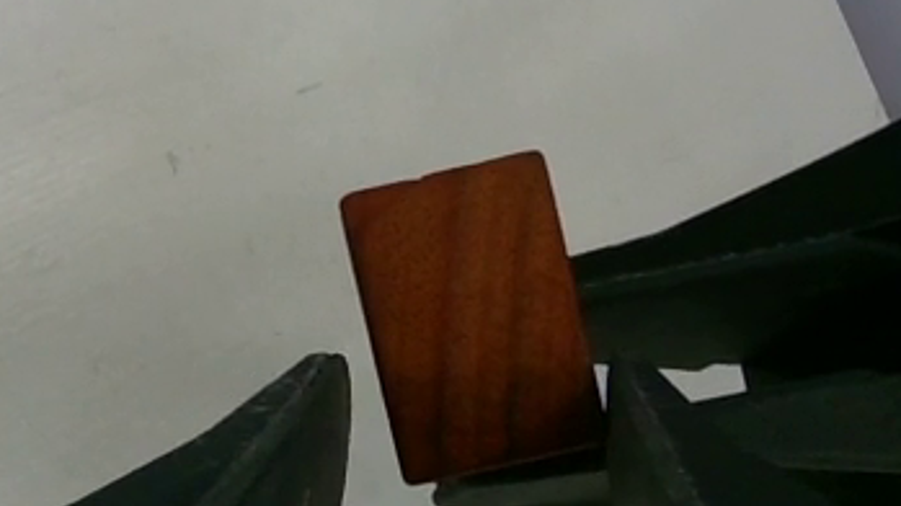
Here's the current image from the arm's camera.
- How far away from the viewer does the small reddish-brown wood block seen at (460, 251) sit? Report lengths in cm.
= 15.1
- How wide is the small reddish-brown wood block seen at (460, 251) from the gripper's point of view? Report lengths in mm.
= 31
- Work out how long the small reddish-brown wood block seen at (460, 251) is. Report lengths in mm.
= 46
